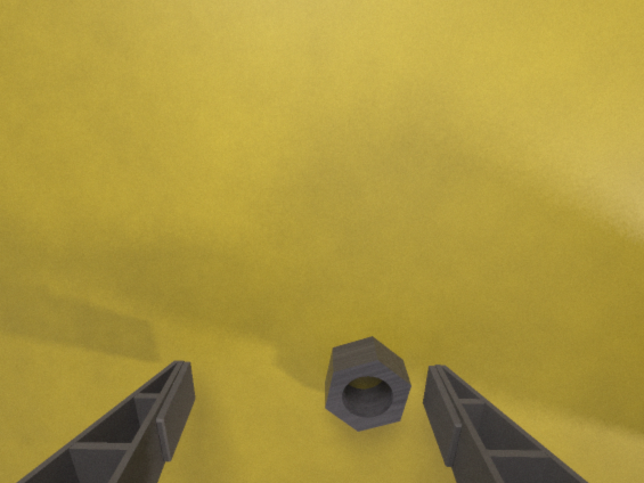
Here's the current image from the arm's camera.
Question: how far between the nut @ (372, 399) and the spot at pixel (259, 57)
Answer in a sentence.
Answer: The actual distance between the nut @ (372, 399) and the spot at pixel (259, 57) is close to 11.7 cm.

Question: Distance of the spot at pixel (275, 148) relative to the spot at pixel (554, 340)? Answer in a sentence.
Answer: From the spot at pixel (554, 340) to the spot at pixel (275, 148) it is 11.4 cm.

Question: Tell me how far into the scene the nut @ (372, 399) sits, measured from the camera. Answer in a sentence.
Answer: The distance from the camera to the nut @ (372, 399) is 12.9 cm.

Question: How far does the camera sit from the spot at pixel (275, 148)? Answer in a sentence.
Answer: The z-distance from the camera to the spot at pixel (275, 148) is 10.7 cm.

